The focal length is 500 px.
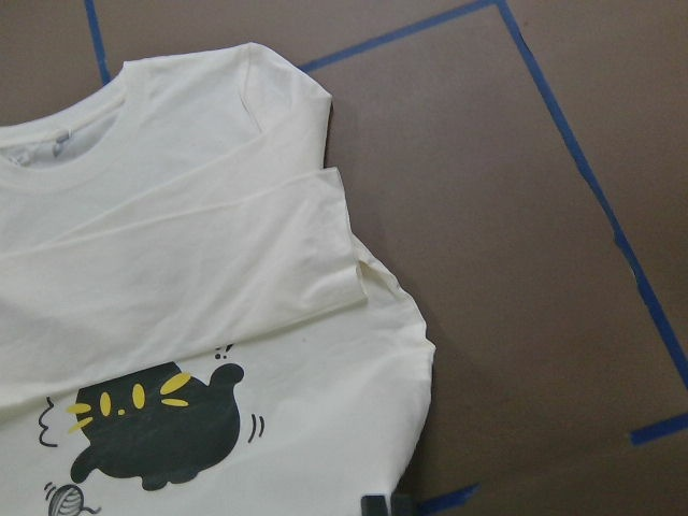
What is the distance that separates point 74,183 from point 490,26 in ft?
1.39

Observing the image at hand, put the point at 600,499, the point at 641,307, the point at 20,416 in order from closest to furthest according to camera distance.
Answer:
the point at 600,499
the point at 641,307
the point at 20,416

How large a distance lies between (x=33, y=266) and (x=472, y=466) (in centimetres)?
42.1

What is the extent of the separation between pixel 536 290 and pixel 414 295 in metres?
0.10

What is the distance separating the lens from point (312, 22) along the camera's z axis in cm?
49.6

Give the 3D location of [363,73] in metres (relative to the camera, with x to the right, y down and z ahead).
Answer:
(0.018, -0.174, 0.473)

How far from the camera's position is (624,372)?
37.9 centimetres

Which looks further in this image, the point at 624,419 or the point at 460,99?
the point at 460,99

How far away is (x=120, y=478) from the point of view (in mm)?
401

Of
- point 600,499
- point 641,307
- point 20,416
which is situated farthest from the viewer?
point 20,416

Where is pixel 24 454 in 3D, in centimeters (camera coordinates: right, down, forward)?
(-27.1, 16.7, 41.7)

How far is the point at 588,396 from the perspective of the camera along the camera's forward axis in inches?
14.88

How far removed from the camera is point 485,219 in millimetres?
422

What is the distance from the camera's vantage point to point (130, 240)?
45.3 centimetres

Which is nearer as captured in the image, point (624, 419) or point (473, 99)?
point (624, 419)

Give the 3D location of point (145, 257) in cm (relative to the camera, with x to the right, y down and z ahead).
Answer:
(-17.9, 0.1, 44.7)

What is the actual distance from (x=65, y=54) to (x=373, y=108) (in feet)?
1.10

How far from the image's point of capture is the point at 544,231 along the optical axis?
41.4 cm

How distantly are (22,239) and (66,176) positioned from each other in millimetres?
72

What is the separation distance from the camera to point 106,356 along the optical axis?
429 mm

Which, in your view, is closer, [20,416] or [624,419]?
[624,419]

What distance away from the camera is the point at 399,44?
0.48 m

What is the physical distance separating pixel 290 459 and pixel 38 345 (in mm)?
251
